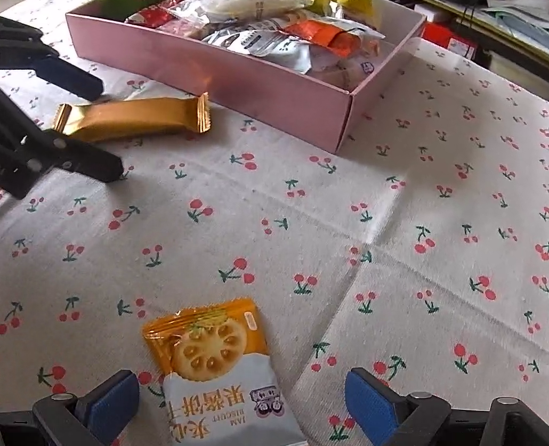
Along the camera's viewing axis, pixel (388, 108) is 28.2 cm out.
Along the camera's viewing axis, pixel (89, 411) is 8.2 cm out.
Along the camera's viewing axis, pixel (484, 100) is 31.4 cm out.
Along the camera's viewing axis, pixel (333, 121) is 22.5 cm out.
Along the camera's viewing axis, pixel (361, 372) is 12.3 cm out.
